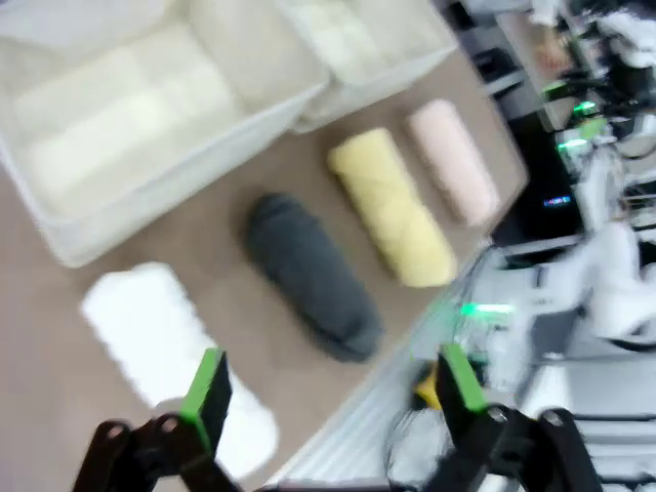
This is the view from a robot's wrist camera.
[INFO] viewer distance to the surface at x=181, y=68: 38.3 cm
[INFO] the surface at x=181, y=68 / the surface at x=353, y=200 distance: 28.4 cm
[INFO] camera depth of the surface at x=414, y=38: 52.5 cm
[INFO] the surface at x=105, y=355 depth estimate: 30.3 cm
[INFO] nearer to lens (the surface at x=353, y=200 / the surface at x=468, y=475): the surface at x=468, y=475
[INFO] viewer distance to the surface at x=615, y=318: 54.5 cm
